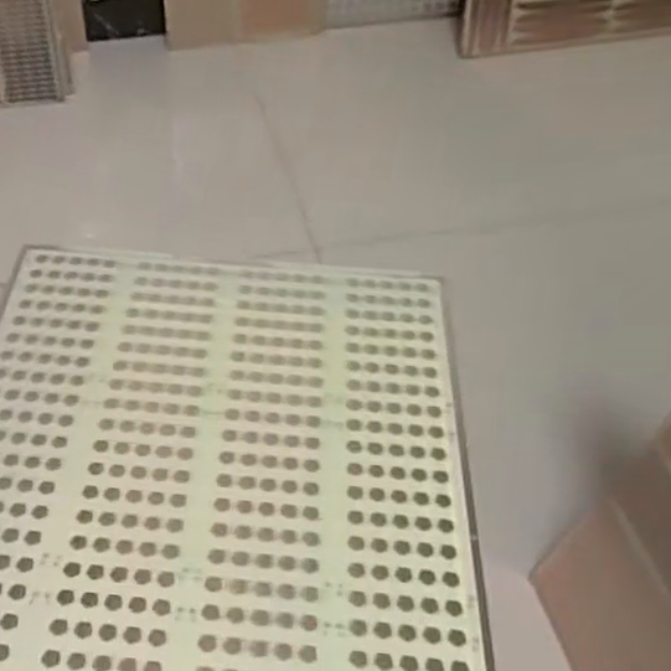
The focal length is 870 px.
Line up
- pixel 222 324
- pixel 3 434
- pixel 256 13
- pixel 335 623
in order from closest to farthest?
pixel 335 623 < pixel 3 434 < pixel 222 324 < pixel 256 13

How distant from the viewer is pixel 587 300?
1.384 metres

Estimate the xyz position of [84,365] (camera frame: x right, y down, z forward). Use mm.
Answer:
(-172, 20, 575)

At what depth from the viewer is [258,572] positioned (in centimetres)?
48.2

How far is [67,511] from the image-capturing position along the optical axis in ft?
1.618

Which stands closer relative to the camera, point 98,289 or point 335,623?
point 335,623

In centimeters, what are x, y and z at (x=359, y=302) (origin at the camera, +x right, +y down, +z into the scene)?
(1.5, -2.4, 64.9)

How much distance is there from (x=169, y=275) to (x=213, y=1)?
1.135 metres

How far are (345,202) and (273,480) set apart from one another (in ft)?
4.296

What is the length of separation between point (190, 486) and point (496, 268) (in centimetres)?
100.0

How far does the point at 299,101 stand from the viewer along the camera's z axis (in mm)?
1734

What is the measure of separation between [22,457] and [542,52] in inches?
57.03

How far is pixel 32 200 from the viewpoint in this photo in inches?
65.44

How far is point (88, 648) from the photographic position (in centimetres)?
43.6

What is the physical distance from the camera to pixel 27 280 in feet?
2.055

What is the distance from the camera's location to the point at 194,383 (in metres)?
0.573

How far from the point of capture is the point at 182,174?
5.826 feet

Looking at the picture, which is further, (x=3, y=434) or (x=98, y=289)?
(x=98, y=289)

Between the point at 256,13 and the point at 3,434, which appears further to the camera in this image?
the point at 256,13

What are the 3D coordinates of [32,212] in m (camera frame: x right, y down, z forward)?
(-0.604, -0.245, 1.667)

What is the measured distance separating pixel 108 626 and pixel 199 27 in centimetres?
141.0

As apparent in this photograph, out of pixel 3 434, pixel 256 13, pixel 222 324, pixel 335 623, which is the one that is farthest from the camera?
pixel 256 13

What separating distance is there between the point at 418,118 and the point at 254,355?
4.057 ft
